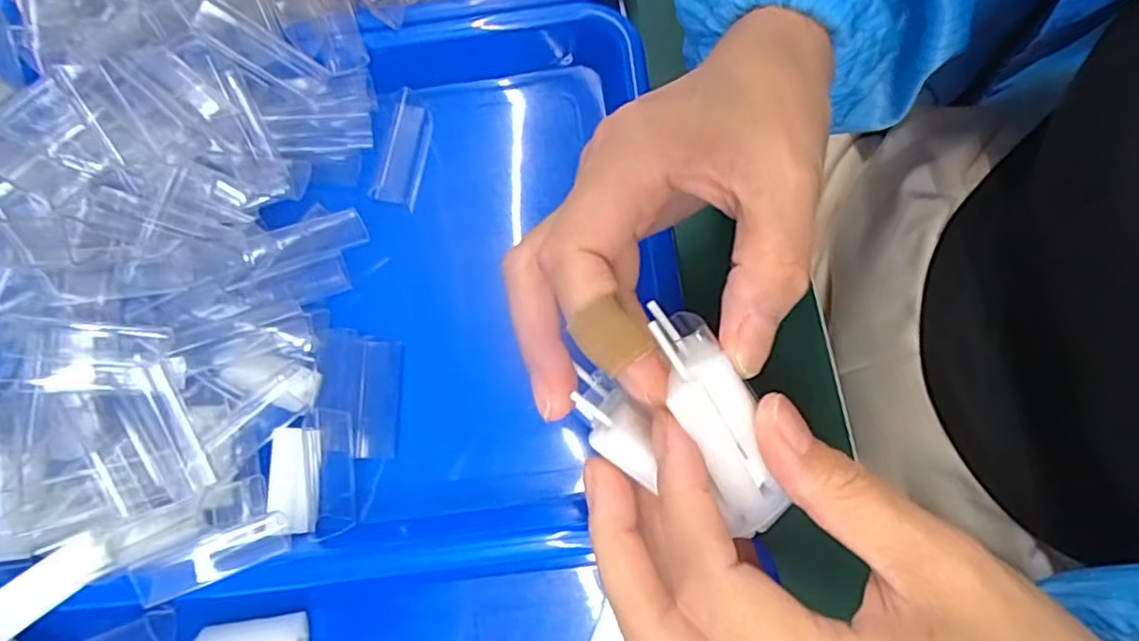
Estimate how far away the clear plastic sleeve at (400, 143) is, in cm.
32.5
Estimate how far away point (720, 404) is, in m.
0.183
